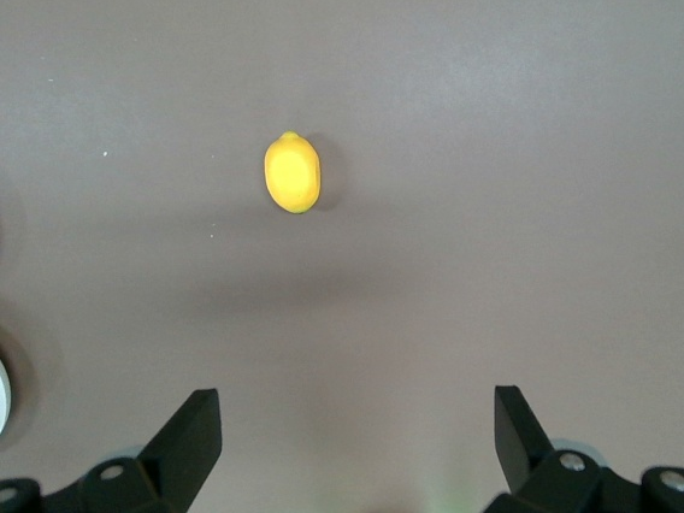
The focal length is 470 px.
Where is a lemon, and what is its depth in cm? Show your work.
Location: (293, 166)
Edge pixels: (292, 131), (292, 212)
Size in the image = 212 − 131 = 81 px
True size ≈ 8.9 cm
Distance = focal length × true size ÷ size in the image = 470 × 8.9 ÷ 81 = 51.6 cm
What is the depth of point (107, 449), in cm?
63.4
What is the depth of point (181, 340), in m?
0.600
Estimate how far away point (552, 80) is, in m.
0.526
